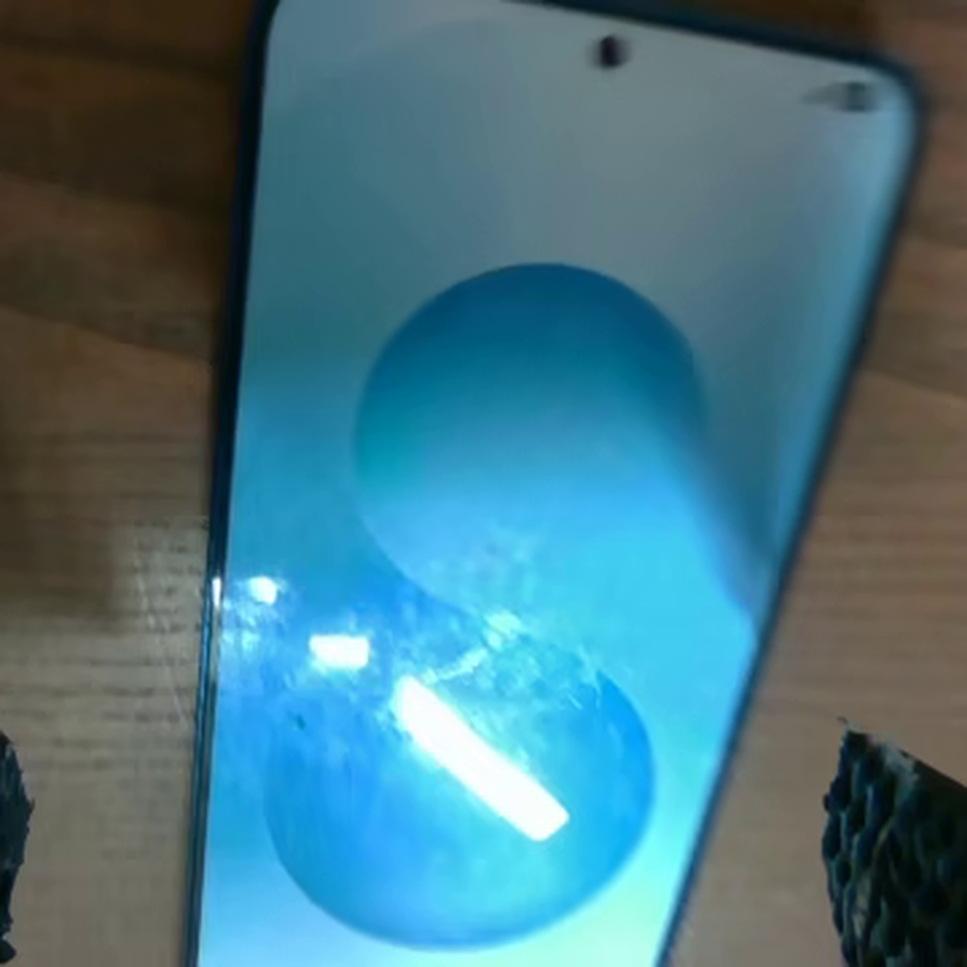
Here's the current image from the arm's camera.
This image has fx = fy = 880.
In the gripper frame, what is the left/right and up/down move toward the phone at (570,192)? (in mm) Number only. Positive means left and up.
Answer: (-16, 58)
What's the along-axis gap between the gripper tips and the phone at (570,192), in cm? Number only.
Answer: 3.8
